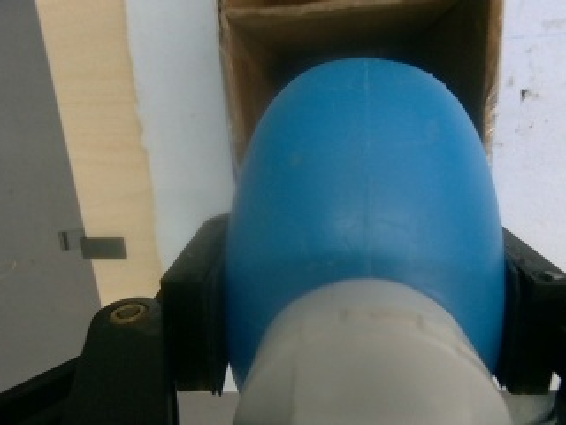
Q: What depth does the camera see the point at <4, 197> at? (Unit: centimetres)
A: 110.1 centimetres.
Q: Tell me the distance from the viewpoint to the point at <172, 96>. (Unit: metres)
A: The depth is 0.323 metres.
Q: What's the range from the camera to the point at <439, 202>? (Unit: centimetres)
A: It's about 7.2 centimetres away.
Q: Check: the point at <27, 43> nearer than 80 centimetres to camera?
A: No
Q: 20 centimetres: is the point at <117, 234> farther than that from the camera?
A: Yes
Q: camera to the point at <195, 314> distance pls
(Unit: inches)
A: It's about 3.0 inches away.
